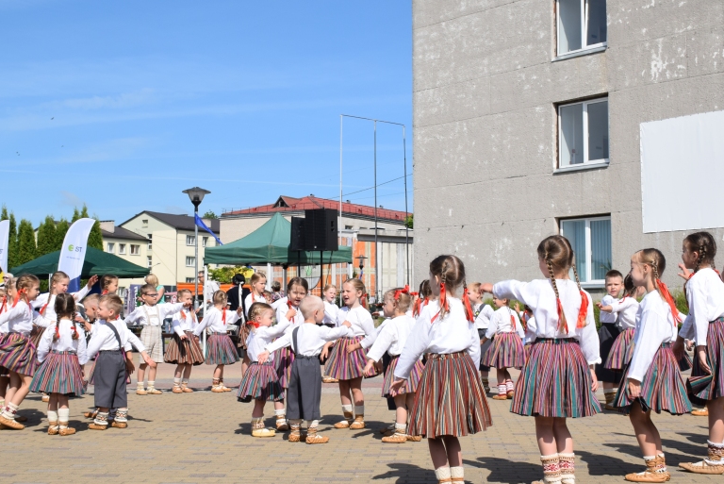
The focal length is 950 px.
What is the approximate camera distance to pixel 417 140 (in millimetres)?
24271

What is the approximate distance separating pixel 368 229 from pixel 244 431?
64194 mm

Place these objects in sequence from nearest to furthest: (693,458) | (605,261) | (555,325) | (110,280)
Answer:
1. (555,325)
2. (693,458)
3. (110,280)
4. (605,261)

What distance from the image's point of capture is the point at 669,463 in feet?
28.5

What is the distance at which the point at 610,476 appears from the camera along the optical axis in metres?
7.96

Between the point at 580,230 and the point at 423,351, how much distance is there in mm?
15069

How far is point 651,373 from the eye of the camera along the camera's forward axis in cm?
756

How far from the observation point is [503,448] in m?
9.68

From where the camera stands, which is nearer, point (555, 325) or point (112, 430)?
point (555, 325)

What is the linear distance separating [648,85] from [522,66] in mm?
3173

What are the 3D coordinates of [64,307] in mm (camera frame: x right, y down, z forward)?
(-3498, 765, 11177)

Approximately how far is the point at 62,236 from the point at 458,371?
46449 mm

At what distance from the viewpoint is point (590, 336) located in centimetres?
727

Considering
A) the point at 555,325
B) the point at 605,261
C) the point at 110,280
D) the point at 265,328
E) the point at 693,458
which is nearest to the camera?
the point at 555,325

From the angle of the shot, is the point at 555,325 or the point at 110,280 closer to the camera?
the point at 555,325

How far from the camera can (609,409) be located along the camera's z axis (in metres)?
12.4

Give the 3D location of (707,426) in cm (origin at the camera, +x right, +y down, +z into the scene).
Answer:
(399, 213, 1115)

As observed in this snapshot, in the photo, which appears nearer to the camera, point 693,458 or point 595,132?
point 693,458

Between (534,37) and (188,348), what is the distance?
11.1 m

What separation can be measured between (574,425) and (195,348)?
23.7 feet

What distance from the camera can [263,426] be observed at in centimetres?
1082

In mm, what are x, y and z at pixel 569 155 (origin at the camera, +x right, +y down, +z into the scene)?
(4707, -1966, 21660)

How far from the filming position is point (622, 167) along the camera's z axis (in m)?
20.4
